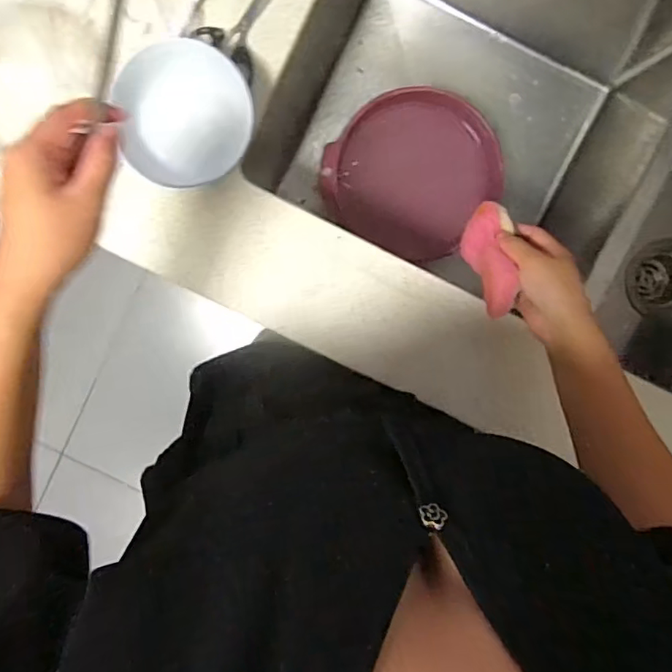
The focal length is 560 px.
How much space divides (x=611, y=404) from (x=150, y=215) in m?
0.448

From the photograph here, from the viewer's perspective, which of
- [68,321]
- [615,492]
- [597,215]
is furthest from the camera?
[68,321]

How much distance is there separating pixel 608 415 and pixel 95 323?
109.3cm

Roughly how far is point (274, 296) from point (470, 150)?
31.7 cm

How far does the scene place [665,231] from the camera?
795 mm

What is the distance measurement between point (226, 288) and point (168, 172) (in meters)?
0.123

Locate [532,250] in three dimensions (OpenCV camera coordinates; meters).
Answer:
(0.175, -0.077, 0.504)

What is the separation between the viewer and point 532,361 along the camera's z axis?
0.557 metres

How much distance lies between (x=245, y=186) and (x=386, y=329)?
198 millimetres

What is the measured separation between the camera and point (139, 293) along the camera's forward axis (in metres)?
1.246

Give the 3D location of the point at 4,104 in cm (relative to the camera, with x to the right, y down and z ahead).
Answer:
(-32.6, -22.8, 53.9)

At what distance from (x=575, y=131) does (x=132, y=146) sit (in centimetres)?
58.1

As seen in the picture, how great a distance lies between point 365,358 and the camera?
0.573 metres

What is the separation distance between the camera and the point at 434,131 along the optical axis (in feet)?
2.254

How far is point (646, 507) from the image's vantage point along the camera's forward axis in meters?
0.430

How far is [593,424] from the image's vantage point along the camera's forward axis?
18.14 inches

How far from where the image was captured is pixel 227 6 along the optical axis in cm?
52.6

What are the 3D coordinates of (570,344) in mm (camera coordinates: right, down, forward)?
(195, 6, 471)

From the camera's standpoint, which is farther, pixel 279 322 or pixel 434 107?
pixel 434 107

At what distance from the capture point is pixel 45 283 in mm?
318

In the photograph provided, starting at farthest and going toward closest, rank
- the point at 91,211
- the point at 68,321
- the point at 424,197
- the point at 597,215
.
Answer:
the point at 68,321 > the point at 424,197 > the point at 597,215 > the point at 91,211

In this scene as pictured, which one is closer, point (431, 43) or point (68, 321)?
point (431, 43)
